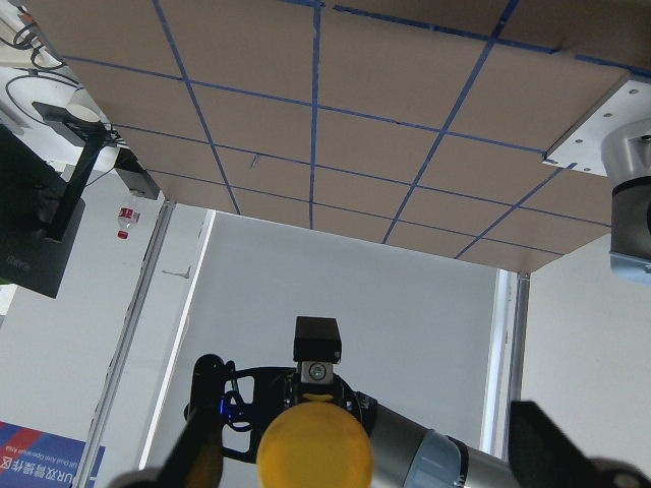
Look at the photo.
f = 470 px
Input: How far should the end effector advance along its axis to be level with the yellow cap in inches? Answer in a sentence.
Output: Projected onto the approach axis, the distance from the fingertips to the yellow cap comes to 3.8 in.
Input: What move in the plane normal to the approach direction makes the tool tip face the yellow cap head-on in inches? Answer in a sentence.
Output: You point straight at the yellow cap after moving 0.5 in to the left and 2.5 in down.
